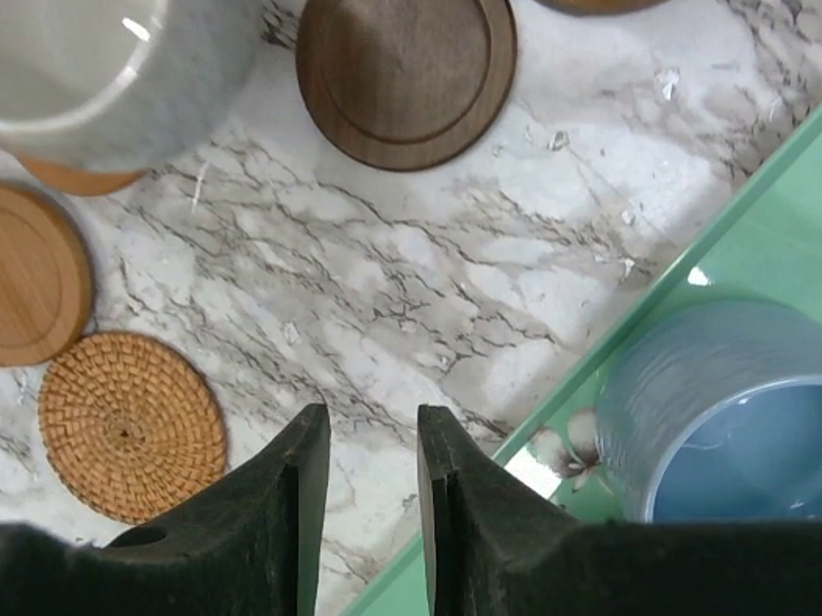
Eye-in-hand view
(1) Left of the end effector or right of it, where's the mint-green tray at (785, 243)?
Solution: right
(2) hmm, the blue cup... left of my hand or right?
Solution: right
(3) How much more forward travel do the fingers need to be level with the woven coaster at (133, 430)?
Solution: about 3.4 inches
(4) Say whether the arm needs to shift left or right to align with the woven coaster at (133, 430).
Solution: left
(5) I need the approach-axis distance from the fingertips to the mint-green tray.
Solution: about 3.8 inches
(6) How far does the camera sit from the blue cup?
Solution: about 6.8 inches
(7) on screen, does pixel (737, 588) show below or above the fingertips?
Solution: below
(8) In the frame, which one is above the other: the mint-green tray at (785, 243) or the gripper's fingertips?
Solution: the mint-green tray at (785, 243)
